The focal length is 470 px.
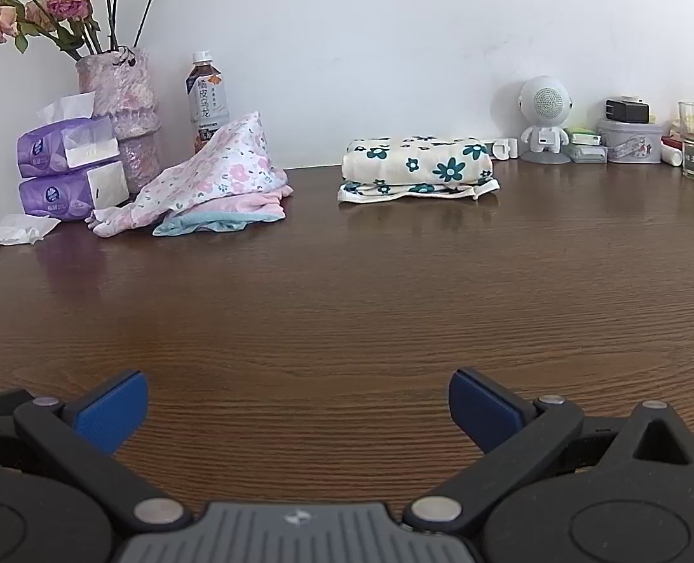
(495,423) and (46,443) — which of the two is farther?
(495,423)

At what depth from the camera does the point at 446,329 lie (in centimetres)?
27.2

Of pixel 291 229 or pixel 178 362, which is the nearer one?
pixel 178 362

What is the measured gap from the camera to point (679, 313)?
0.252m

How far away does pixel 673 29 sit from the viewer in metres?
0.603

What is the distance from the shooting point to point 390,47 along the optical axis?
0.684 metres

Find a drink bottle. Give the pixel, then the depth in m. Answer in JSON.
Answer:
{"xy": [208, 101], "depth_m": 0.672}

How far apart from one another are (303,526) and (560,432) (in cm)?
5.0

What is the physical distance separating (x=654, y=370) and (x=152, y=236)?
473 millimetres

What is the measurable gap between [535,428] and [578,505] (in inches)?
0.99

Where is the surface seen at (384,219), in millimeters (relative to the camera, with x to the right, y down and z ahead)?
(37, -60, 464)

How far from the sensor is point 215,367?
0.253 metres

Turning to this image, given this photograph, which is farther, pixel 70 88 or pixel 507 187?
pixel 70 88

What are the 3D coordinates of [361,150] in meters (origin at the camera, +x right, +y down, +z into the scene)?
(0.018, -0.148, 0.522)

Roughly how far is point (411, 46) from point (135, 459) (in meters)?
0.698

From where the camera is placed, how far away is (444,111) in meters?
0.721

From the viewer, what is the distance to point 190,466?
0.600ft

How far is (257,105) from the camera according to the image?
73.9cm
